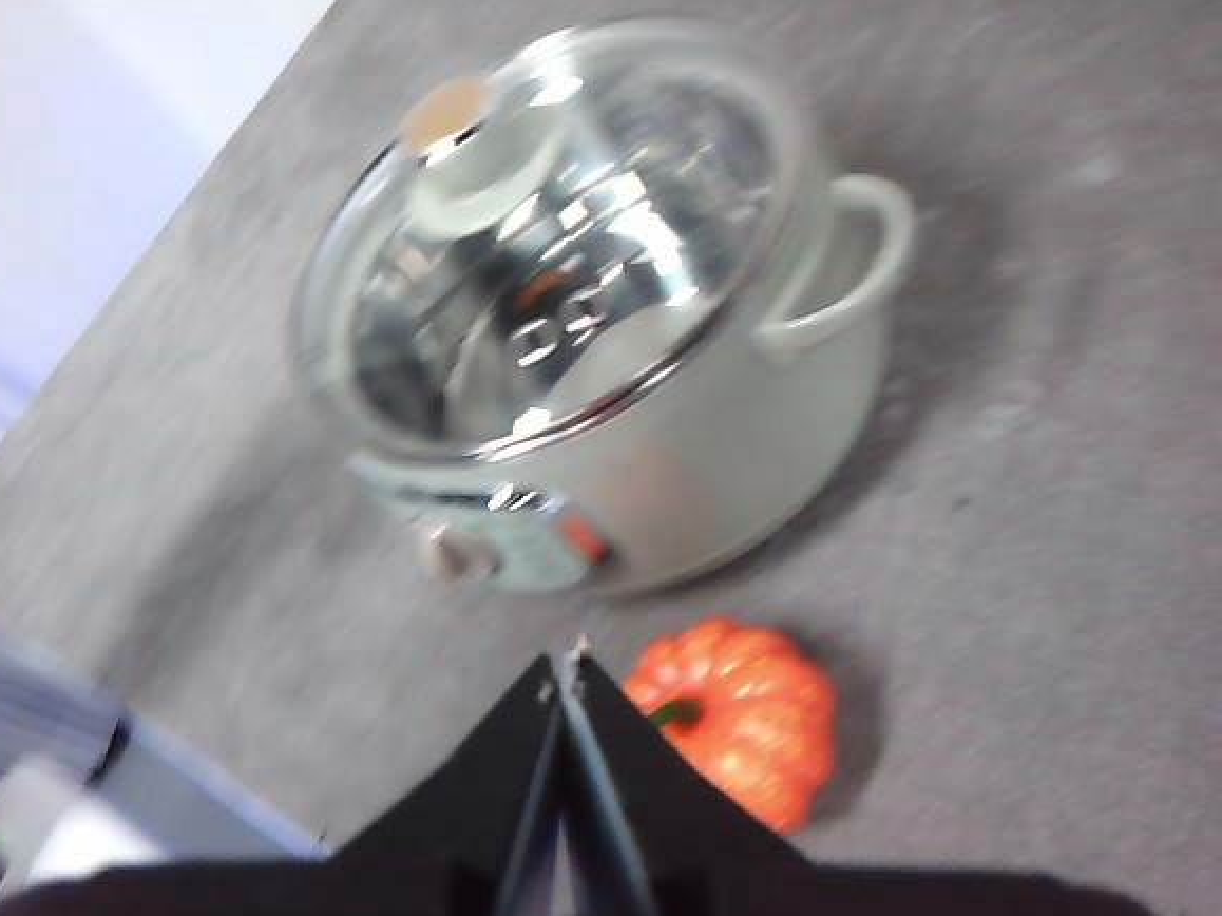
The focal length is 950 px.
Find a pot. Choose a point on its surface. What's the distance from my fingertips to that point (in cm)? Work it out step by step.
Where the fingertips would meet: pixel (562, 678), depth ≈ 13.4 cm
Pot: pixel (592, 323), depth ≈ 50.5 cm
Ahead = object depth - fingertip depth = 50.5 - 13.4 = 37.1 cm
Right of the fingertips ≈ 1.5 cm
Down from the fingertips ≈ -11.7 cm
Total distance = √(ahead² + right² + down²) = √(37.1² + 1.5² + (-11.7)²) = 38.9 cm
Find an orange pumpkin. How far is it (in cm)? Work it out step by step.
Pixel: (731, 689)
Opposite edges: (674, 635), (822, 783)
Size in the image = √((822 - 674)² + (783 - 635)²) = 209 px
Physical size ≈ 7.4 cm
Depth = focal length × physical size / size in the image = 950 × 7.4 / 209 = 33.6 cm
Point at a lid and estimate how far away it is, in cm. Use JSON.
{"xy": [619, 233], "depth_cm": 48.4}
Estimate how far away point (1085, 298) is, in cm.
41.1
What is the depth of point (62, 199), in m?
1.207
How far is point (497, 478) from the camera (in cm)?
34.0
